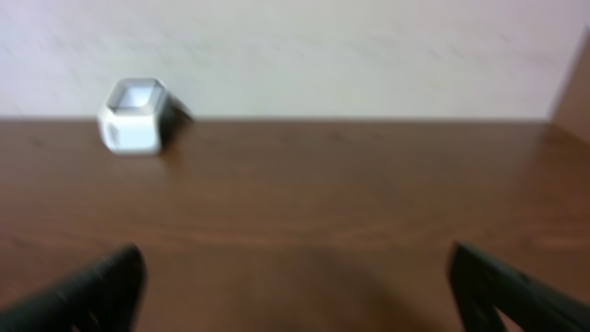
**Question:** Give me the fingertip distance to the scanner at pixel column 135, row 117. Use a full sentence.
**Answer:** From the end effector fingertips to the scanner at pixel column 135, row 117 it is 448 mm.

